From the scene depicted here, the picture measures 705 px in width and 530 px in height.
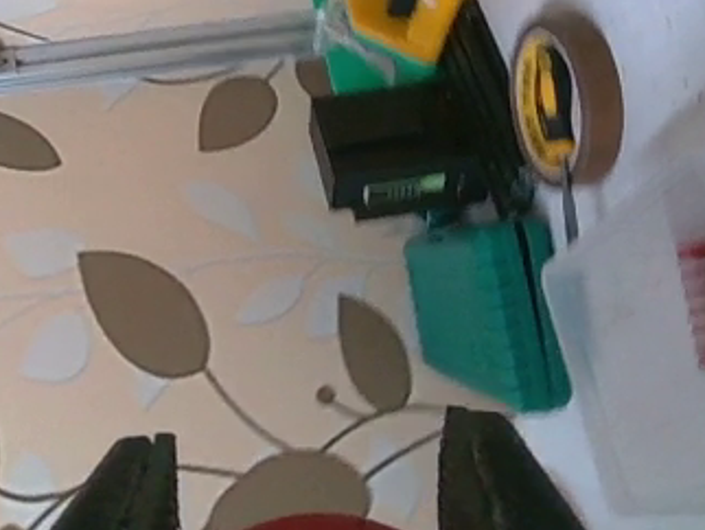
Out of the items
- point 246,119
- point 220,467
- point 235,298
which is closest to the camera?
point 220,467

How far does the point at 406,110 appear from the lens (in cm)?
61.8

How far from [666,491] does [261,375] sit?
424 millimetres

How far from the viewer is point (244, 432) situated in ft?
2.38

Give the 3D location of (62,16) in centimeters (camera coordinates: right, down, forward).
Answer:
(-27.0, -23.1, 75.6)

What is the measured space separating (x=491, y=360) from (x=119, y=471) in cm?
50.3

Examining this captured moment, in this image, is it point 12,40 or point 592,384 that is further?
point 12,40

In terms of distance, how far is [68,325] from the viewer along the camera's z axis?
29.00 inches

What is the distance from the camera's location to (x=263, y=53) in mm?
835

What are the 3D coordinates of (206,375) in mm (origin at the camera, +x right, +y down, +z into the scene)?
(-126, 94, 737)

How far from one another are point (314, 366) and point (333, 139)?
0.759ft

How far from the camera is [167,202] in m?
0.78

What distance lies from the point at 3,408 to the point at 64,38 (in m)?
0.35

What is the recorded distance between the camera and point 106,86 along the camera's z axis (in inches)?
32.11

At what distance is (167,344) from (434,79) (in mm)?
323

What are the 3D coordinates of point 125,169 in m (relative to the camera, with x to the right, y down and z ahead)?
(-0.215, -0.090, 0.789)

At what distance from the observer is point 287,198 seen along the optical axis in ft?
2.62

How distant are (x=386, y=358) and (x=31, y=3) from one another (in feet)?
1.47

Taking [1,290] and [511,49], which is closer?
[511,49]

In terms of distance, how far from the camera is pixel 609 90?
0.43 m

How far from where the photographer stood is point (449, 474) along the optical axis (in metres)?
0.09

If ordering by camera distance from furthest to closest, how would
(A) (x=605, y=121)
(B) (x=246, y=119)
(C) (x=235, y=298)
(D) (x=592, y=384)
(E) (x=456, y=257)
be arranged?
1. (B) (x=246, y=119)
2. (C) (x=235, y=298)
3. (E) (x=456, y=257)
4. (A) (x=605, y=121)
5. (D) (x=592, y=384)

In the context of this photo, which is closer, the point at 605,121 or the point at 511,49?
the point at 605,121
